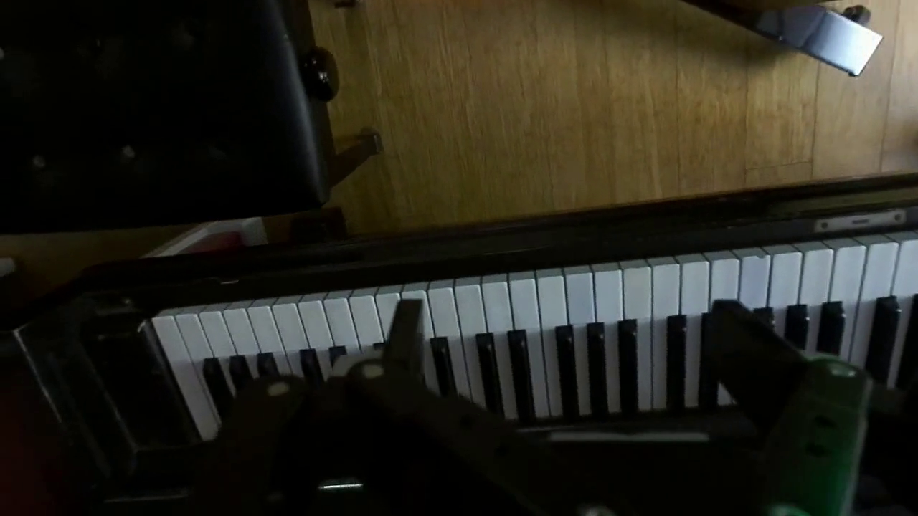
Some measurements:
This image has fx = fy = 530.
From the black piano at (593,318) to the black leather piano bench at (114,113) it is 0.665 m.
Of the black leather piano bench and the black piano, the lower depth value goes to the black piano.
